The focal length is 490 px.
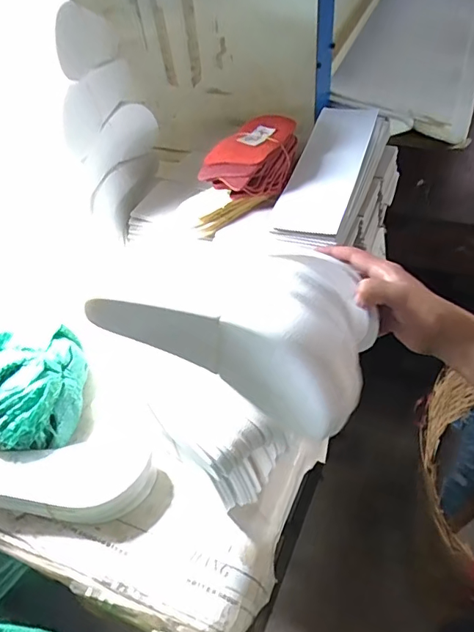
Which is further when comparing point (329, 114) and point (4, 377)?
point (329, 114)

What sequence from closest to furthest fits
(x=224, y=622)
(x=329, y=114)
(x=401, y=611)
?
(x=224, y=622) → (x=329, y=114) → (x=401, y=611)

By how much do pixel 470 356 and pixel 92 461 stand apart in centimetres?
48.7

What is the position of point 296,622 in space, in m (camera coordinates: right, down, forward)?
(0.157, 0.805, 1.285)

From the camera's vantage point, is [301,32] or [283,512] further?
[301,32]

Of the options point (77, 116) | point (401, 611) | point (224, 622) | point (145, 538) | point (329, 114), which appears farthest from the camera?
point (401, 611)

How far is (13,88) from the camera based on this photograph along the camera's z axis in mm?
663

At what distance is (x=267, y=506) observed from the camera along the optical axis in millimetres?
602

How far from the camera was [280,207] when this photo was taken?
0.70m

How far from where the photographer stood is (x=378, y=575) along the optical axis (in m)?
1.35

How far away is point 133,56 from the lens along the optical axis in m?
0.94

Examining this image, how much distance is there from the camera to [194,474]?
636 mm

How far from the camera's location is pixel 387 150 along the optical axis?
0.84 metres

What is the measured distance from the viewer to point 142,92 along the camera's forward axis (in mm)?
989

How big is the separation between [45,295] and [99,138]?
10.61 inches

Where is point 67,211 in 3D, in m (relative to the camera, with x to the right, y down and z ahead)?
(-0.266, -0.164, 0.770)

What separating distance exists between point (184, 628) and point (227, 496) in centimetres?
13.8

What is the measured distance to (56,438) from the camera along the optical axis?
0.63 m

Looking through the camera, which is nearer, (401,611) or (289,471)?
(289,471)

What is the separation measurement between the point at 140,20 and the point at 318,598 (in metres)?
1.43

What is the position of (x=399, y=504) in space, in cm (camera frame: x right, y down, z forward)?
(46.5, 53.9, 140.3)

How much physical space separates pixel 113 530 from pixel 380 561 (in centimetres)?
104.4

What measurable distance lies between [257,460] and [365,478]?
37.91 inches
